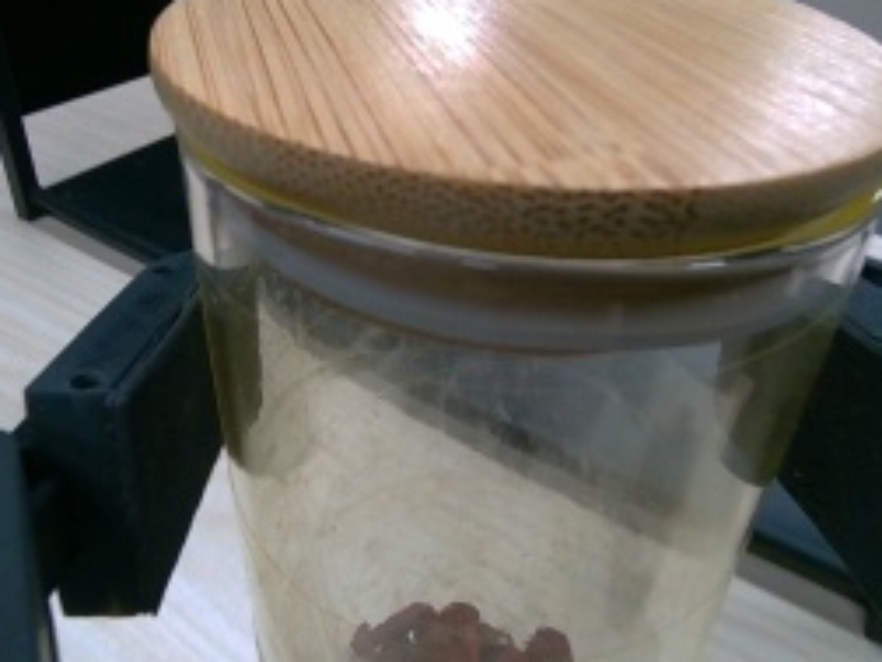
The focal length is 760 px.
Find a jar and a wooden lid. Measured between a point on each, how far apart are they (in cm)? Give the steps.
Jar: pixel (537, 152), depth ≈ 5.0 cm
Wooden lid: pixel (491, 99), depth ≈ 5.8 cm
Offset in the image plane ≈ 0.5 cm
Depth offset = 5.8 - 5.0 = 0.8 cm
Total distance = √(offset in the image plane² + depth offset²) = √(0.5² + 0.8²) = 0.9 cm
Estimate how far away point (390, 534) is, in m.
0.063
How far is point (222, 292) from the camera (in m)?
0.064
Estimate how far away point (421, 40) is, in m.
0.069
